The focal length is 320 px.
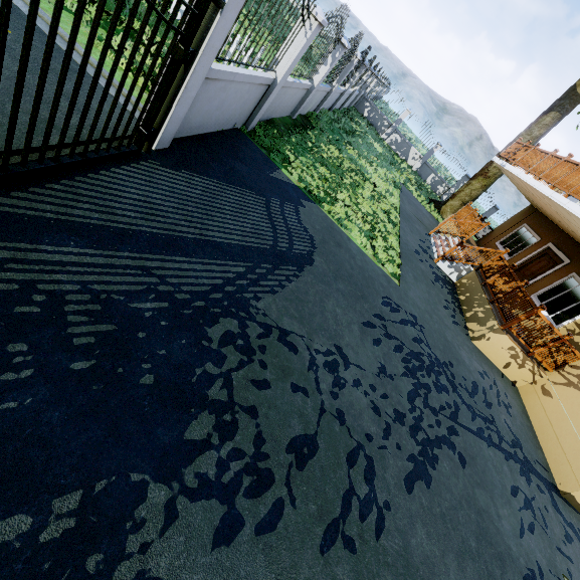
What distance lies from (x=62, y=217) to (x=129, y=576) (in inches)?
111

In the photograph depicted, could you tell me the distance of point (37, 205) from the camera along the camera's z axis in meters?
2.87

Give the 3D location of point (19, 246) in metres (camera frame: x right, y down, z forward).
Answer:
(-2.17, -0.35, 2.56)

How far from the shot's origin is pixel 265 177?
642 cm

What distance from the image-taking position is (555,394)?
27.2 feet

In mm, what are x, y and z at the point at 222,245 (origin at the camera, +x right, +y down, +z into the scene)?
(-896, -588, 4255)

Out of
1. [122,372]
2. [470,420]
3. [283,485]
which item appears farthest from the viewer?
[470,420]

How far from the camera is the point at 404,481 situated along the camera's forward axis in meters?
3.90

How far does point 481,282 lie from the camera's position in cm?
1059

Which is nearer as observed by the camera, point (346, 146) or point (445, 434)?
point (445, 434)

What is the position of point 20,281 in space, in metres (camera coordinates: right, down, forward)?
(-2.04, -0.06, 2.42)

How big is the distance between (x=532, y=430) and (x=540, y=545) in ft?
11.6

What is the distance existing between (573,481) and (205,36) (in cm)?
1012

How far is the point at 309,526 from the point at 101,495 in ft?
5.66

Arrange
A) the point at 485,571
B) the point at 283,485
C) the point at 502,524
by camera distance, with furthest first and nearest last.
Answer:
the point at 502,524
the point at 485,571
the point at 283,485

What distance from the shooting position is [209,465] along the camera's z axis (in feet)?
8.35

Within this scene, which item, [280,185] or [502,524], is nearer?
[502,524]

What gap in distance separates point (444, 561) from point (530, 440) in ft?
17.8

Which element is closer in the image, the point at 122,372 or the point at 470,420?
the point at 122,372

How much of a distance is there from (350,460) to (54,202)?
13.0 ft

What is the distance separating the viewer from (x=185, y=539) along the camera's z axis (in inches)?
85.7

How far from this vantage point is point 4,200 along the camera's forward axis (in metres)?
2.70

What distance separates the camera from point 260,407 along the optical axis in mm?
3174
